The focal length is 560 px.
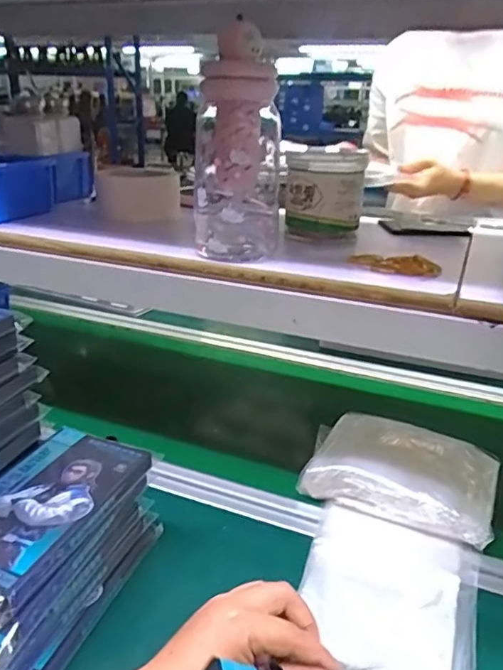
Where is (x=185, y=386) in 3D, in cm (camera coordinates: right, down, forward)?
(-9.7, 7.6, 82.8)

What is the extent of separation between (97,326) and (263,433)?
0.479 m

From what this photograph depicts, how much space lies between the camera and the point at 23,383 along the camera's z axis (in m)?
0.471

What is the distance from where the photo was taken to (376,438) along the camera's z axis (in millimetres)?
587

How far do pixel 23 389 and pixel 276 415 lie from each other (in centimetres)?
82.3

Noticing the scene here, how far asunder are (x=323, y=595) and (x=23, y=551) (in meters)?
0.232

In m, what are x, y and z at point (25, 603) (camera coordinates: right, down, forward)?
(-0.145, 0.172, 0.357)

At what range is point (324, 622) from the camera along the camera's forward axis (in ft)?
1.397

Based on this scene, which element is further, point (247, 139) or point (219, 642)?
point (247, 139)

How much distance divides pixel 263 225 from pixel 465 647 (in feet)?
1.207

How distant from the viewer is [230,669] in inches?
11.74

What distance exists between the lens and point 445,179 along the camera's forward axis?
95.2 centimetres

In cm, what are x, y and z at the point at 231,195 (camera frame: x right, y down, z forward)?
(-1.7, -12.4, 49.8)

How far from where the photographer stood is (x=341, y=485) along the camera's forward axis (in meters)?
0.542

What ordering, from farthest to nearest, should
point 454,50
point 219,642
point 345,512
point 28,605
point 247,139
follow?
point 454,50
point 345,512
point 247,139
point 28,605
point 219,642

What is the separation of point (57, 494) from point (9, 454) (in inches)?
2.56

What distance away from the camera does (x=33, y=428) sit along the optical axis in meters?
0.489

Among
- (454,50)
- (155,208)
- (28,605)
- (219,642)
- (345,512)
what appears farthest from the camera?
(454,50)

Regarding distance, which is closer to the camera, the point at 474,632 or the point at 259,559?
the point at 474,632

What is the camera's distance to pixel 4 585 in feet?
1.164

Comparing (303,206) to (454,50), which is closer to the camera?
(303,206)

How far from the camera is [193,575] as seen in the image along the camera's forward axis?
0.483 meters

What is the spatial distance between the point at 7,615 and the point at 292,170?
18.12 inches
